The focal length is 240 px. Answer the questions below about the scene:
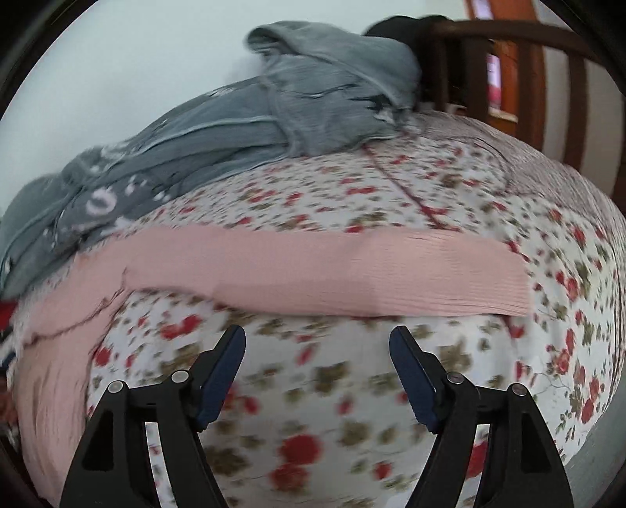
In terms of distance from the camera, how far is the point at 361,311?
139 mm

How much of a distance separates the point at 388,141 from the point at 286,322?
0.455 m

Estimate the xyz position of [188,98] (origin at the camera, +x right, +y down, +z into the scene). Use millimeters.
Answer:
(-420, -548, 560)

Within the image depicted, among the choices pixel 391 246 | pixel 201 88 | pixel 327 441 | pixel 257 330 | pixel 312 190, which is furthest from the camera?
pixel 201 88

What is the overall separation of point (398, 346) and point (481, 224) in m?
0.165

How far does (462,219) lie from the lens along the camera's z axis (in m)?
0.196

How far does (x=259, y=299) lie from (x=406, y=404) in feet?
0.382

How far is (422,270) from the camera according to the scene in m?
0.152

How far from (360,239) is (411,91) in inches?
19.13

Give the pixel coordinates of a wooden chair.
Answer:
[531, 88]

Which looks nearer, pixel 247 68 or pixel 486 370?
pixel 486 370

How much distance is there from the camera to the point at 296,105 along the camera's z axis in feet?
1.264

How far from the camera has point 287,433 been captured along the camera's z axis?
9.8 centimetres

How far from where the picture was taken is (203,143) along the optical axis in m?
0.392

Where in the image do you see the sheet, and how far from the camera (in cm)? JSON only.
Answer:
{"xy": [430, 188], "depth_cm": 26.7}

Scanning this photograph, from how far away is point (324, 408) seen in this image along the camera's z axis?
0.104 metres

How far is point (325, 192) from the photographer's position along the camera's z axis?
29.9 centimetres

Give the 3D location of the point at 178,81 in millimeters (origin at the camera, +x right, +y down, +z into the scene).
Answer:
(-451, -601, 510)

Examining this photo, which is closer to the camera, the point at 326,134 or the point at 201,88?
the point at 326,134
